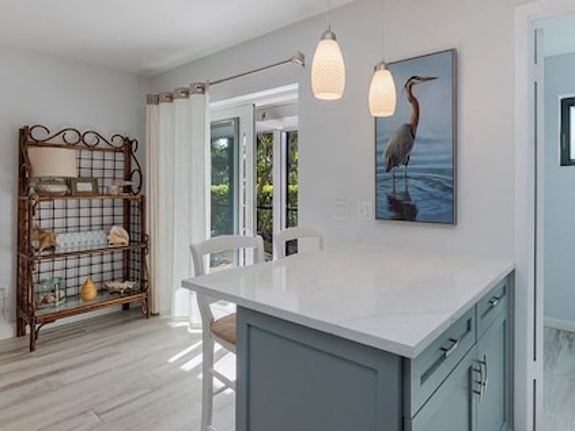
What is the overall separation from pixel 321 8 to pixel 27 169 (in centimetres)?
274

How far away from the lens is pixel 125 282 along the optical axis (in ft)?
13.2

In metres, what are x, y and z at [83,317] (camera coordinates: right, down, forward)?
(-1.88, 0.95, 3.99)

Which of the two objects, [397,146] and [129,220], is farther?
[129,220]

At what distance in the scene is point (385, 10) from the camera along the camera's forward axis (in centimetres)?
210

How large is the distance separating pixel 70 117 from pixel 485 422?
402 cm

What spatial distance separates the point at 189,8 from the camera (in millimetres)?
2572

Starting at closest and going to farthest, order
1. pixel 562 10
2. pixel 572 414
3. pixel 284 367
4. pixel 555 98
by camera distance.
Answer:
1. pixel 284 367
2. pixel 562 10
3. pixel 572 414
4. pixel 555 98

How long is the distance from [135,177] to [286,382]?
348cm

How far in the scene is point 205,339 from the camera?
72.2 inches

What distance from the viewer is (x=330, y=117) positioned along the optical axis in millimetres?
2449

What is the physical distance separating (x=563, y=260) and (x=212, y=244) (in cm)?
290

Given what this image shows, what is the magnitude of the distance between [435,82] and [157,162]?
2.79 meters

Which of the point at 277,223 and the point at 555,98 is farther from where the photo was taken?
the point at 277,223

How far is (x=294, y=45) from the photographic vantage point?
267cm

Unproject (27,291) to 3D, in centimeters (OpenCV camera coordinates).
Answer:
(-204, 59, 345)

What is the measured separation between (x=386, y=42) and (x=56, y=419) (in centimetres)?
280

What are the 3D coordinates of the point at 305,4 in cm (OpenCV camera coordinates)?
(13, -138, 238)

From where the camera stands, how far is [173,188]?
3.69 meters

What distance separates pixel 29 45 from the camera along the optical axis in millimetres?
3447

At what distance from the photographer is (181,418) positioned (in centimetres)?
226

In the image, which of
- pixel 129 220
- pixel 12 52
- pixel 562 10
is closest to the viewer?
pixel 562 10

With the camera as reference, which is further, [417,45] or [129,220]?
[129,220]
